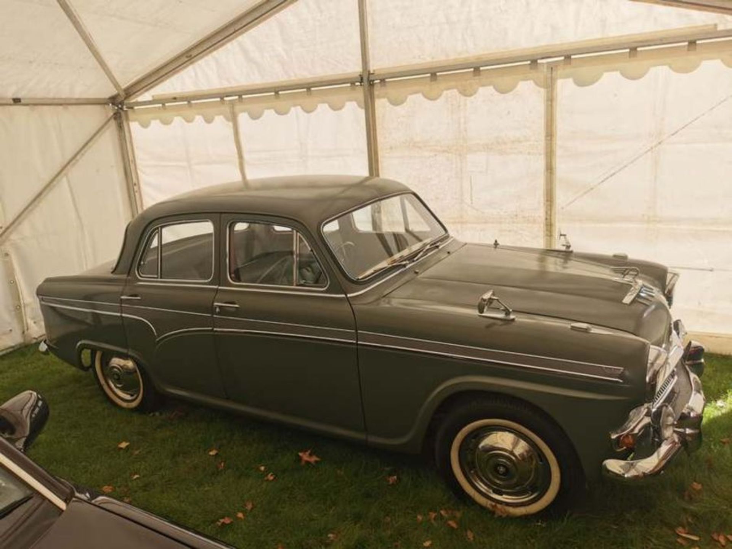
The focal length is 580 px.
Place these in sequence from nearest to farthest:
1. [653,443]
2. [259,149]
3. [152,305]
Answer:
1. [653,443]
2. [152,305]
3. [259,149]

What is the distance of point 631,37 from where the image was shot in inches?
184

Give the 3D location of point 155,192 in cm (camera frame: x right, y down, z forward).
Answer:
(-283, -110, 784)

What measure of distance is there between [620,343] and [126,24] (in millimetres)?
5488

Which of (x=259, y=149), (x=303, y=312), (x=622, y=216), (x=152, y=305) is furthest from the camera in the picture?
(x=259, y=149)

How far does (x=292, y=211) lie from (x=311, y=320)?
0.70 m

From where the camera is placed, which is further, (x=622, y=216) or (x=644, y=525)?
(x=622, y=216)

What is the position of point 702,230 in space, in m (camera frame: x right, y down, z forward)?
(2.85, -0.37, 4.93)

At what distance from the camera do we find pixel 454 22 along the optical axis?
532cm

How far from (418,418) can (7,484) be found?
1.99 meters

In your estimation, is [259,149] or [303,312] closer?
[303,312]

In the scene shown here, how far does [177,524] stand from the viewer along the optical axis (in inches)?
81.3

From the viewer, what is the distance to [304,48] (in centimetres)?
603

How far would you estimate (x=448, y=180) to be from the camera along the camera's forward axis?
5.77 metres

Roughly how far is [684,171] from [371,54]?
3035 millimetres

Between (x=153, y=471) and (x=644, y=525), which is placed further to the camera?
(x=153, y=471)

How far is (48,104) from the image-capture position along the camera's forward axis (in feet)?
22.0

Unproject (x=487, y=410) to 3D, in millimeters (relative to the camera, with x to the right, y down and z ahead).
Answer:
(638, 716, 3072)

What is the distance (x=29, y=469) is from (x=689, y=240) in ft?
16.5

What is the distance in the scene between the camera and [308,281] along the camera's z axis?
3.61m

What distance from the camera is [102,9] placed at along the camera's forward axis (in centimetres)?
543

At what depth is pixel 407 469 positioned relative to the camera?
12.3ft

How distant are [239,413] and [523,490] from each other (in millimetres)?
1942
